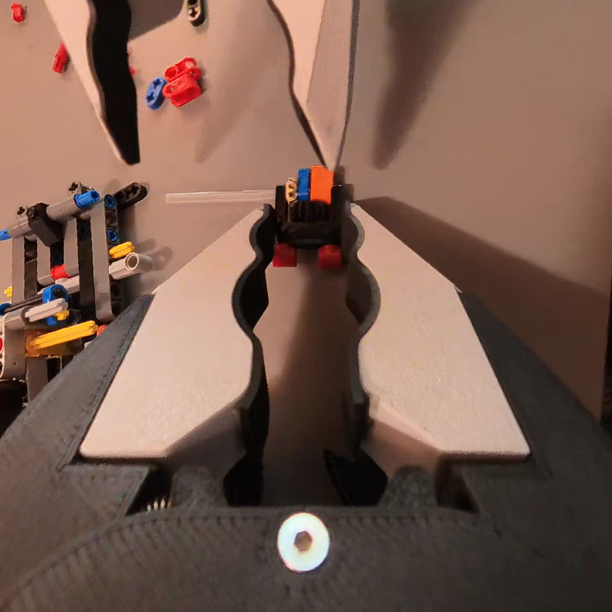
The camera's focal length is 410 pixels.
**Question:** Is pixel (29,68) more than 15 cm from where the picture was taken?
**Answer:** Yes.

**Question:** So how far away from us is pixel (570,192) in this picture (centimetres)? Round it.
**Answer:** ~13 cm.

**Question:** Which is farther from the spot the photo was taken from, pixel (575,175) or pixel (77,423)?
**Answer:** Pixel (575,175).

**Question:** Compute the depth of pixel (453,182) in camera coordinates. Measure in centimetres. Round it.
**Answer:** ~14 cm.

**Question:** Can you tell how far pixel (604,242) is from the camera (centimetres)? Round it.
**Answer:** ~12 cm.

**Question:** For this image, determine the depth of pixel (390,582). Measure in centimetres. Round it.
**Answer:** ~5 cm.

